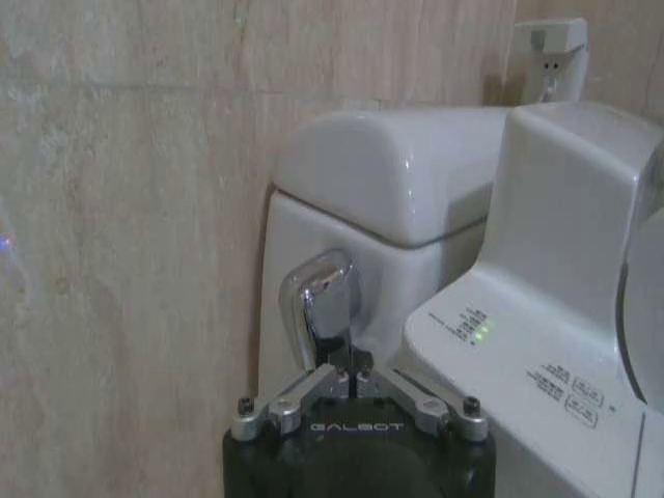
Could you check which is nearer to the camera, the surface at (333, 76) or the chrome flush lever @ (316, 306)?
The chrome flush lever @ (316, 306).
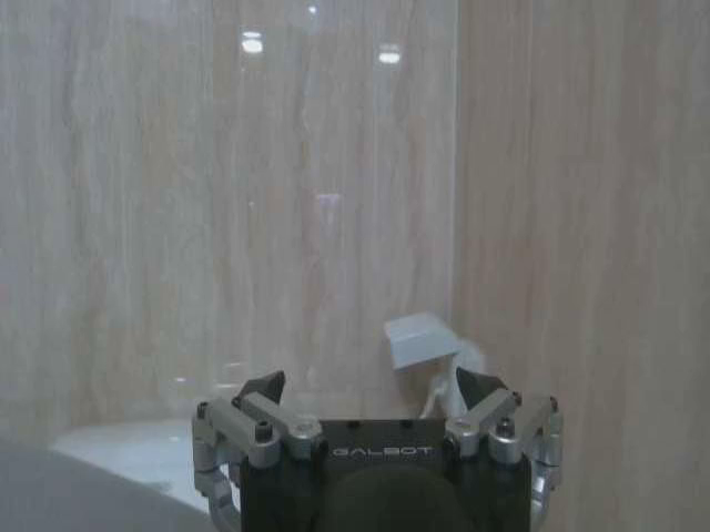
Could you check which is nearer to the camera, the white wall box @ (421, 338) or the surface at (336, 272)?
The white wall box @ (421, 338).
